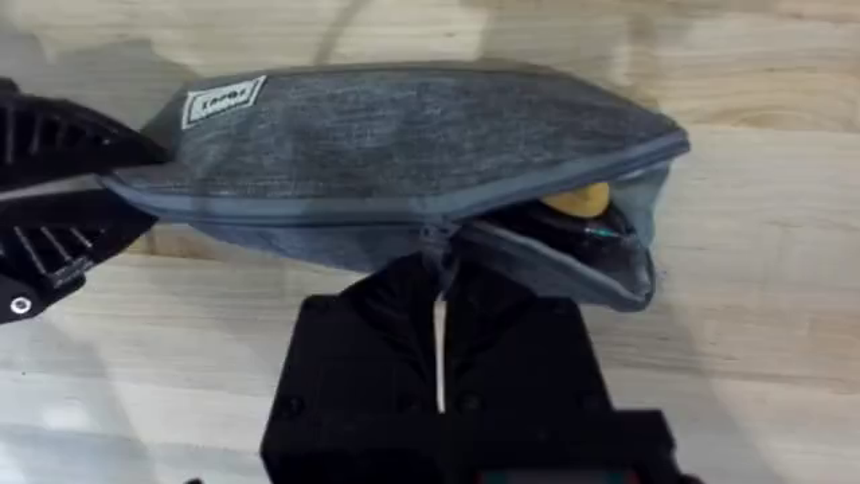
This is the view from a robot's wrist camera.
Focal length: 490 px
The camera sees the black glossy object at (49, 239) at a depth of 17.7cm.
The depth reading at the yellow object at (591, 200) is 21.1cm.
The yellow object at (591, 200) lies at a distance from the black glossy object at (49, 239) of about 21.0cm.
